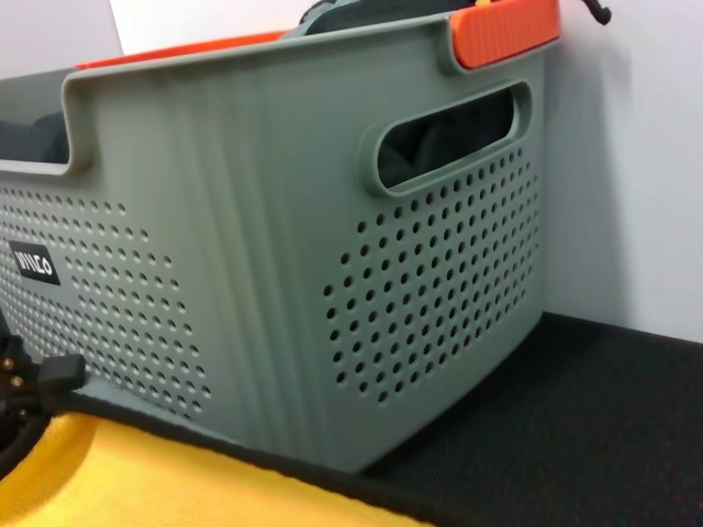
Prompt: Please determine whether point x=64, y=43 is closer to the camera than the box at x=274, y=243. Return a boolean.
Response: False

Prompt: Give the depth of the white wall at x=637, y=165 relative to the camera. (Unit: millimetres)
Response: About 375 mm from the camera.

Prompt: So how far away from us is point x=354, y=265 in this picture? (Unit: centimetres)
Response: 26.8 cm or so.

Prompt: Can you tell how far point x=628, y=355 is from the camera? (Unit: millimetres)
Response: 377 mm, roughly.

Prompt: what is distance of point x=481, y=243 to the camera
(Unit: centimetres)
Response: It's about 33.2 cm away.

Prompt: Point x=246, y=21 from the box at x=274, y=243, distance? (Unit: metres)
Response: Roughly 0.411 m.

